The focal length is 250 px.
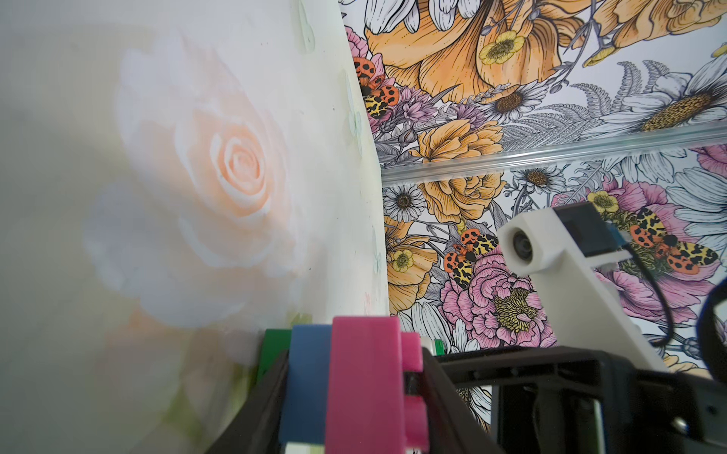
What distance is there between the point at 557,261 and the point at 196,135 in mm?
183

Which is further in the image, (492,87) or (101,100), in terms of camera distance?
(492,87)

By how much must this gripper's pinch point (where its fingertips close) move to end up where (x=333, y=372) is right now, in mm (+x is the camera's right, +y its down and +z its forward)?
(-6, -14, -30)

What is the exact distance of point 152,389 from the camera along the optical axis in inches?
2.41

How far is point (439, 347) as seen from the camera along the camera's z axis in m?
0.49

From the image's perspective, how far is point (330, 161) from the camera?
23.4cm

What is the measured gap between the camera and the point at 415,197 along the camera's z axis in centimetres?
77.1

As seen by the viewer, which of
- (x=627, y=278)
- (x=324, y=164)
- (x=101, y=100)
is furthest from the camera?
(x=627, y=278)

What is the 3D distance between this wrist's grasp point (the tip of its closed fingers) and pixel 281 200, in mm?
82

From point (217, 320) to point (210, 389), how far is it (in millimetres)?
19

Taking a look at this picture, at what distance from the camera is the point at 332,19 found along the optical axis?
298 millimetres

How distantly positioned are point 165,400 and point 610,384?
151 millimetres

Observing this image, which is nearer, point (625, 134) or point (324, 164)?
point (324, 164)

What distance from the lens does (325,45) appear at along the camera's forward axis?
0.839ft

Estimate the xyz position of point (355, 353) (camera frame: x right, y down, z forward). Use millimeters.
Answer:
(0, 33, 67)

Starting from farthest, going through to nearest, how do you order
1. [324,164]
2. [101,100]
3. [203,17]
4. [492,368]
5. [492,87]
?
[492,87] > [324,164] > [492,368] > [203,17] > [101,100]

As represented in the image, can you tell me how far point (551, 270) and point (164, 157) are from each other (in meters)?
0.19

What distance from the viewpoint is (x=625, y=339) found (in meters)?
0.12

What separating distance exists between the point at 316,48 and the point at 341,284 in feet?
0.65

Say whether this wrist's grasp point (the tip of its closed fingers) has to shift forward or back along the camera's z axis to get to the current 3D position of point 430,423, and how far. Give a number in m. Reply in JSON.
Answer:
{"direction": "back", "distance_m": 0.024}

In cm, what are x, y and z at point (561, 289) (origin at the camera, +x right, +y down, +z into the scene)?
(11.8, 3.7, 14.5)

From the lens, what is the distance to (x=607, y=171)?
678 millimetres

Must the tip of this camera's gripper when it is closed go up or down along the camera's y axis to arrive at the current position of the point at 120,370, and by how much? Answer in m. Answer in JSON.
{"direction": "up", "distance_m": 0.020}

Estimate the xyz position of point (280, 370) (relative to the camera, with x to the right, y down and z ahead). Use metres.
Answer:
(-0.024, 0.045, 0.081)

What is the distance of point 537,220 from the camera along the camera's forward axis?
0.489 ft

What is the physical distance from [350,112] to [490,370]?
32.4 cm
